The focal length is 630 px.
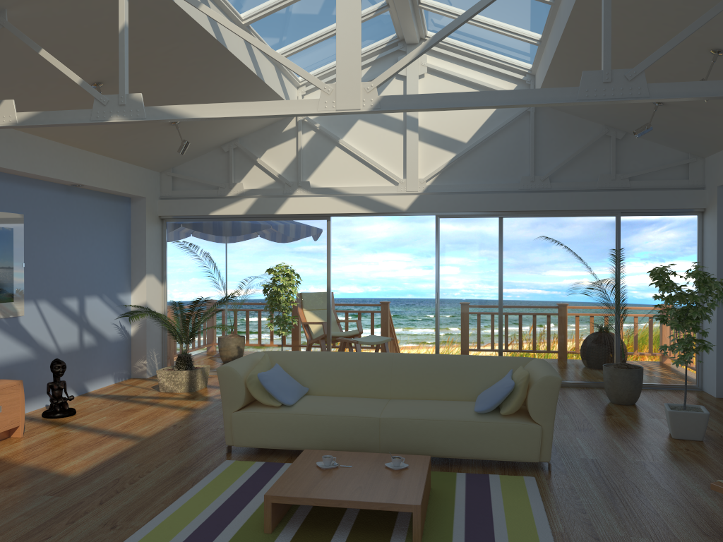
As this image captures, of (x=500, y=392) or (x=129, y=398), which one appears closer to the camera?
(x=500, y=392)

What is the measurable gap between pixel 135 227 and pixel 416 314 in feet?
25.2

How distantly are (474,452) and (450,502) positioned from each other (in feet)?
2.17

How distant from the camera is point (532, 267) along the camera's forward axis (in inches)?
283

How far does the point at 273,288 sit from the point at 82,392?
2.30 m

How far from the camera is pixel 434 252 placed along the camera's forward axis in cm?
1395

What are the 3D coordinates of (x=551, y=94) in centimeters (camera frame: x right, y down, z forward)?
(100, -93, 331)

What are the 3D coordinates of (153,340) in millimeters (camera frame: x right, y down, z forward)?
(-2583, 864, 7779)

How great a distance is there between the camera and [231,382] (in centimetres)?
454

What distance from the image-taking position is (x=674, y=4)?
397cm

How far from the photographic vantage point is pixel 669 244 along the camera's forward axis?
6.98m

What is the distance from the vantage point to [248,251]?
7818mm

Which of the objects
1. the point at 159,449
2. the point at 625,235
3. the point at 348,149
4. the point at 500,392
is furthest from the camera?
the point at 348,149

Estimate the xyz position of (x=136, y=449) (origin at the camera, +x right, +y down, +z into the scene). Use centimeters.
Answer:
(-169, 134, 469)

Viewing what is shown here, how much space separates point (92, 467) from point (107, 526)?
3.52 ft

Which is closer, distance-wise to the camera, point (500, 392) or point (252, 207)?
point (500, 392)

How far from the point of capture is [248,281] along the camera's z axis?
7825 millimetres

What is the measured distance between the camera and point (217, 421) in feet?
18.1

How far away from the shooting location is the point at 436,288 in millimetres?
7350

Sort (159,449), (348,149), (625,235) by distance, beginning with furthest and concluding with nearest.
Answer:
1. (348,149)
2. (625,235)
3. (159,449)

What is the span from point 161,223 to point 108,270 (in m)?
1.07

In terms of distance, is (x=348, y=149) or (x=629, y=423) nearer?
(x=629, y=423)

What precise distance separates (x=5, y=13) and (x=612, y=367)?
583 cm
